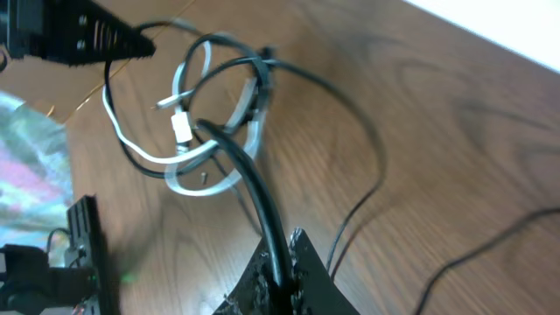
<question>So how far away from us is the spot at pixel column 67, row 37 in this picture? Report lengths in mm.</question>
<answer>Looks like 246mm.</answer>
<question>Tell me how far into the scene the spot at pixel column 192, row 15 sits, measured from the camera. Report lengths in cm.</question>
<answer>Close to 77.9cm.</answer>
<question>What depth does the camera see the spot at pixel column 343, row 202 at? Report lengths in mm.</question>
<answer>Approximately 400mm.</answer>
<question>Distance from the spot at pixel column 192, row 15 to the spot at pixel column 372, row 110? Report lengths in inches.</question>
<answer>It's about 23.8in.</answer>
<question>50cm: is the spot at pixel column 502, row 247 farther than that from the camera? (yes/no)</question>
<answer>No.</answer>
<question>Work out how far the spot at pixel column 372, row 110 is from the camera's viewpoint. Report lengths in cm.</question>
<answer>I'd say 43.6cm.</answer>
